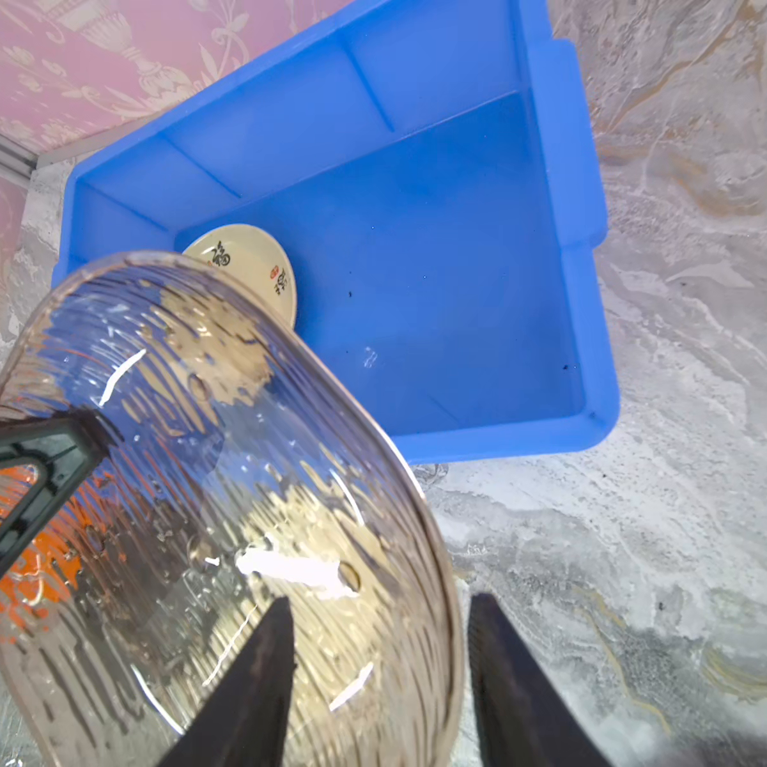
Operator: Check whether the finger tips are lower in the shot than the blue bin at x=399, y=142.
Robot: Yes.
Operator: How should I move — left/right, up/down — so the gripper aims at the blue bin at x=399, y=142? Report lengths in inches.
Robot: Right 0.6 inches, up 3.5 inches.
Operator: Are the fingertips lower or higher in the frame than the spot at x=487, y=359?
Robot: Lower.
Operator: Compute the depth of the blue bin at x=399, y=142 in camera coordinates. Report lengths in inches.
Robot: 12.8 inches.
